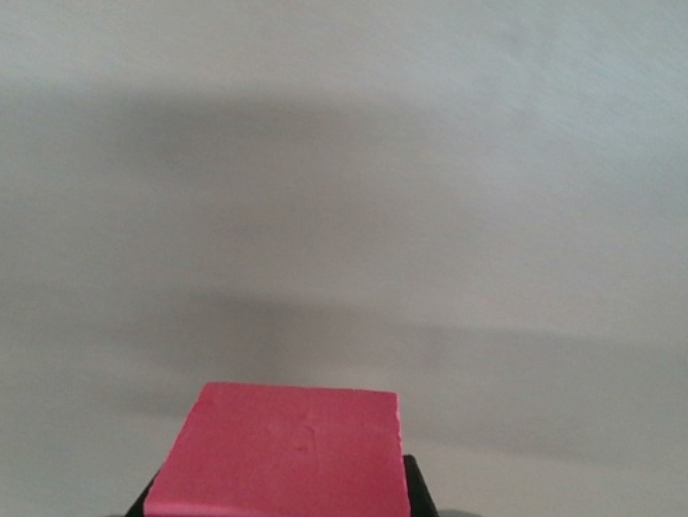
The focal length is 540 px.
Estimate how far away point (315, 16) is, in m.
0.219
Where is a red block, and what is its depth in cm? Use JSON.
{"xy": [276, 503], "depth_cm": 11.3}
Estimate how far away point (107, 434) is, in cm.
29.5
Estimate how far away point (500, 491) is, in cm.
28.3
